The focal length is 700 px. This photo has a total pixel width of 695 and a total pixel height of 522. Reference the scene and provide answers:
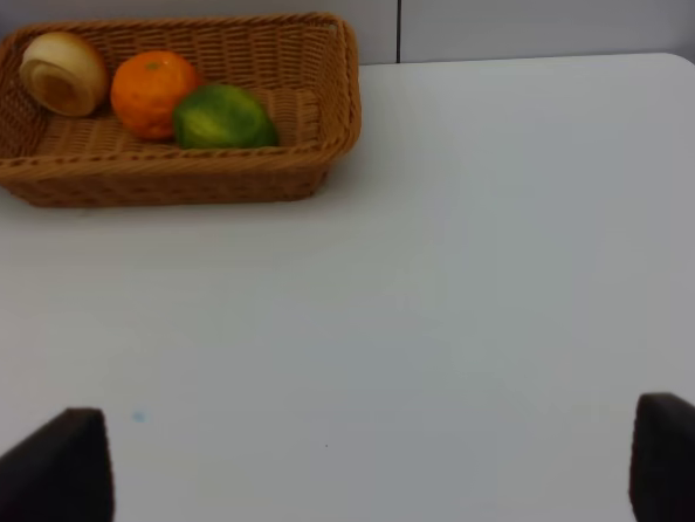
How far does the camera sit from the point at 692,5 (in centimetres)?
62.8

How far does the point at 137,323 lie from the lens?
0.472 metres

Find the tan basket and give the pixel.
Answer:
[323, 103]

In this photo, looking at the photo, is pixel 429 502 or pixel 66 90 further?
pixel 66 90

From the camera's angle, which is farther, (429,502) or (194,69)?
(194,69)

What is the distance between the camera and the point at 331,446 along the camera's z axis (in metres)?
0.406

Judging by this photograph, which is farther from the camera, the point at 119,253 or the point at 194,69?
the point at 194,69

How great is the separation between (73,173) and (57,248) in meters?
0.069

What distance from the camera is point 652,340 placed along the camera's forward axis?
44.8 cm

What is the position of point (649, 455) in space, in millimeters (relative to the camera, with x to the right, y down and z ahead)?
(48, 31, 112)

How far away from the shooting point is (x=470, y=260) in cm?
49.9

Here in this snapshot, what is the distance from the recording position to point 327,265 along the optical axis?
0.501 meters

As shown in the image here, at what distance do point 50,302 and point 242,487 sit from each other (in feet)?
0.651

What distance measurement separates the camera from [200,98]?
1.696ft

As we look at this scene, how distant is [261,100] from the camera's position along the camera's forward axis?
2.032 ft

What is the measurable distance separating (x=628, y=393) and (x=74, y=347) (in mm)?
347

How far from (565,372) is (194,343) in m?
0.234

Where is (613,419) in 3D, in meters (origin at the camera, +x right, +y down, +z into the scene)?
(0.154, 0.092, 0.412)
